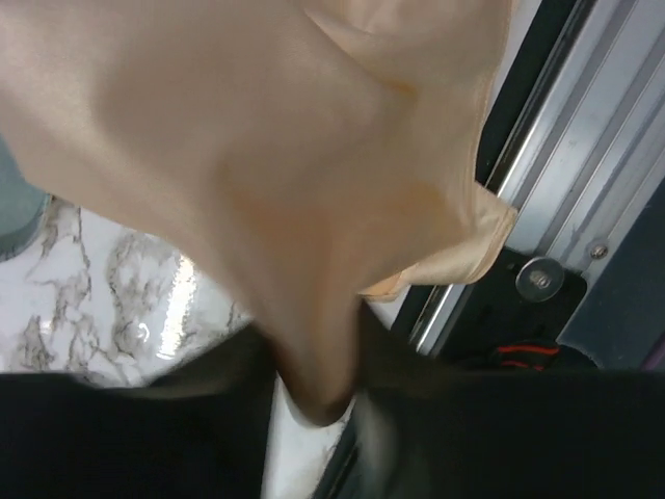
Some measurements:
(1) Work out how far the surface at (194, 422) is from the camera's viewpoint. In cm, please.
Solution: 5.1cm
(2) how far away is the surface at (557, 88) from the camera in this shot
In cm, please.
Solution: 21.4cm
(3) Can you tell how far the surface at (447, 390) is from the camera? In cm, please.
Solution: 3.3cm
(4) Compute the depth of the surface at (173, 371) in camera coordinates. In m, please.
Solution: 0.083m
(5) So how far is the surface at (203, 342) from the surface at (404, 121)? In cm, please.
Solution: 17.8cm
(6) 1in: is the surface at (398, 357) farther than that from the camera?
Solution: yes
